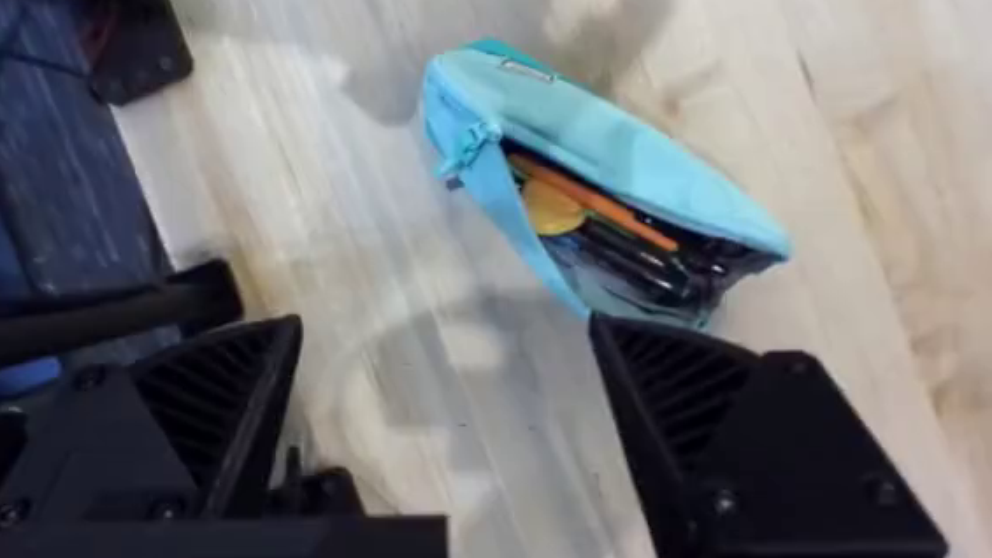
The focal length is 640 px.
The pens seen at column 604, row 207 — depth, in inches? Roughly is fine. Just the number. 15
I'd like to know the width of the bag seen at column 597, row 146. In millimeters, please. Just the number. 104
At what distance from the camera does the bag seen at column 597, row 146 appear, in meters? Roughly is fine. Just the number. 0.35
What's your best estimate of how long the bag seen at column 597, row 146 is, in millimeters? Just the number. 221
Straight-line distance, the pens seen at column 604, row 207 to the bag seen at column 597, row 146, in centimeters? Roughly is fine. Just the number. 4
